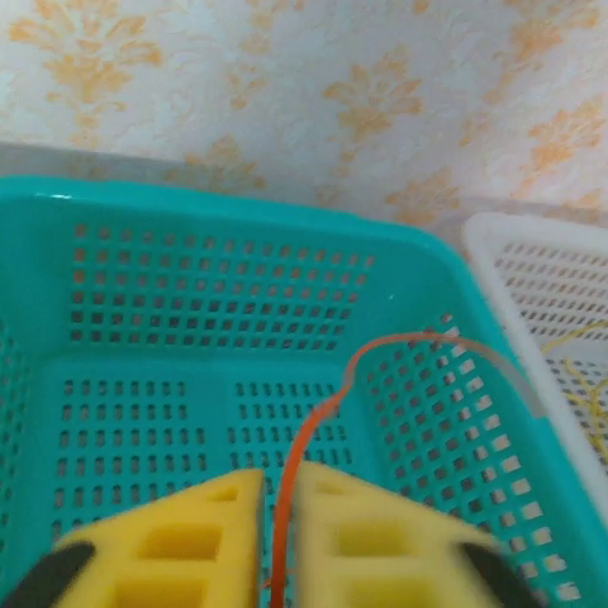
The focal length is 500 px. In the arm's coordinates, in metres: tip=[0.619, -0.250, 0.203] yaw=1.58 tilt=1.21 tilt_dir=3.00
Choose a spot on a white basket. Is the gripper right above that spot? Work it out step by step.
White basket: pixel (552, 278)
Where the gripper would land: (193, 580)
Offset right in the image ≈ 0.256 m
Offset up in the image ≈ 0.228 m
Image right, in the arm's axes = (cos(yaw), sin(yaw)) = (cos(1.58), sin(1.58)) = (-0.009, 1.000)
Image up, in the arm's axes = (-sin(yaw), cos(yaw)) = (-1.000, -0.009)
Move = offset right × image right + offset up × image up = 0.256 × (-0.009, 1.000) + 0.228 × (-1.000, -0.009) = (-0.230, 0.254) m
Target = tip + move = (0.619, -0.250) + (-0.230, 0.254) = (0.389, 0.004) m
Length of the move = √((-0.230)² + 0.254²) = 0.343 m
Lined up (within 0.02 m)? 0.343 ≥ 0.02, so no
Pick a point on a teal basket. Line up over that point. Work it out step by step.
Teal basket: pixel (112, 345)
Where the gripper would land: (193, 580)
Offset right in the image ≈ -0.043 m
Offset up in the image ≈ 0.137 m
Image right, in the arm's axes = (cos(yaw), sin(yaw)) = (cos(1.58), sin(1.58)) = (-0.009, 1.000)
Image up, in the arm's axes = (-sin(yaw), cos(yaw)) = (-1.000, -0.009)
Move = offset right × image right + offset up × image up = -0.043 × (-0.009, 1.000) + 0.137 × (-1.000, -0.009) = (-0.137, -0.044) m
Target = tip + move = (0.619, -0.250) + (-0.137, -0.044) = (0.482, -0.294) m
Length of the move = √((-0.137)² + (-0.044)²) = 0.144 m
Already lined up (within 0.02 m)? 0.144 ≥ 0.02, so no
